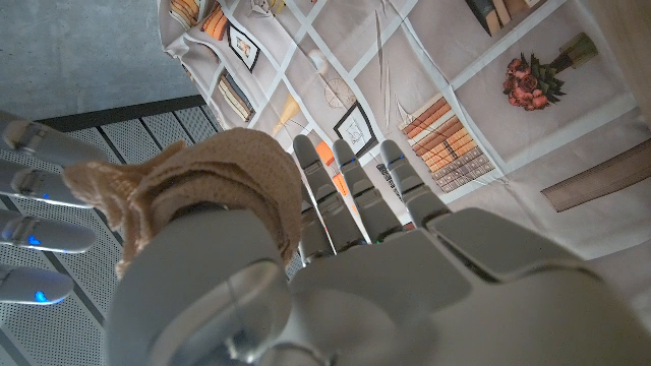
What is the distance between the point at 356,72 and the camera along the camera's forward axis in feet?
1.760

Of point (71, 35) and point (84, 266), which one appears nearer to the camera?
point (71, 35)

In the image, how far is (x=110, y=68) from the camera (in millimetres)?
1026

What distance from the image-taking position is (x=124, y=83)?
114.4 cm

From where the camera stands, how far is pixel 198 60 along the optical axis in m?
0.801

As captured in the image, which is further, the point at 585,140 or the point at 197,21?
the point at 197,21

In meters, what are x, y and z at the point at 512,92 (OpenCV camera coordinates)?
(0.347, -0.160, 0.411)

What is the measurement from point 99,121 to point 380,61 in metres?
1.452

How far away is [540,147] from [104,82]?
160.8cm

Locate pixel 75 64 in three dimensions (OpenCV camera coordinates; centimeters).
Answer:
(-98.3, -45.6, 91.4)

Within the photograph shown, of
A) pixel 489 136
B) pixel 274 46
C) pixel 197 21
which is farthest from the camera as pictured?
pixel 197 21

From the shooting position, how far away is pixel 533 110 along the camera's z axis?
405 mm

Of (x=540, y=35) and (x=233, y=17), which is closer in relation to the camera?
(x=540, y=35)

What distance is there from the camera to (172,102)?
4.900ft

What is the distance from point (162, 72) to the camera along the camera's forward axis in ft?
4.122

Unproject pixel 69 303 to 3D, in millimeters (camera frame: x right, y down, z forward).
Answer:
(-992, 420, 900)

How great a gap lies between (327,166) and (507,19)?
458 millimetres

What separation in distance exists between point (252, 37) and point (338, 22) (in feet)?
0.828

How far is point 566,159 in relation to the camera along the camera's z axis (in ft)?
1.330

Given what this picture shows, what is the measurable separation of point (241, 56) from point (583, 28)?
74.4 cm

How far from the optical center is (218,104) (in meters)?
0.817

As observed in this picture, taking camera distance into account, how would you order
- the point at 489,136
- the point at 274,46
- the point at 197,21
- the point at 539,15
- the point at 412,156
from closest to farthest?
the point at 539,15 → the point at 489,136 → the point at 412,156 → the point at 274,46 → the point at 197,21

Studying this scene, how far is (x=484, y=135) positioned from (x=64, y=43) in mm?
1368
